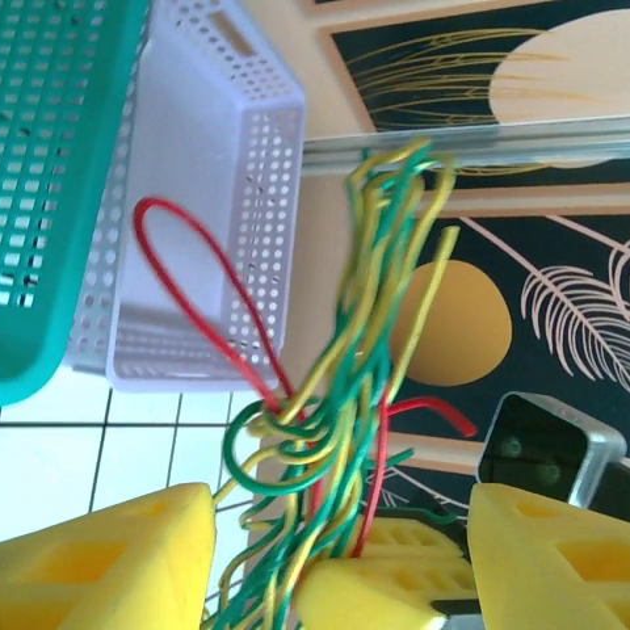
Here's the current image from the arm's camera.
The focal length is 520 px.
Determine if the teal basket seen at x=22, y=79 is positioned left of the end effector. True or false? True
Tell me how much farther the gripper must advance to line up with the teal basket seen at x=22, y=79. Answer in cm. 25.7 cm
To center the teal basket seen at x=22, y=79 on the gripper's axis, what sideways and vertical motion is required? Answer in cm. Left by 18.2 cm and up by 6.4 cm
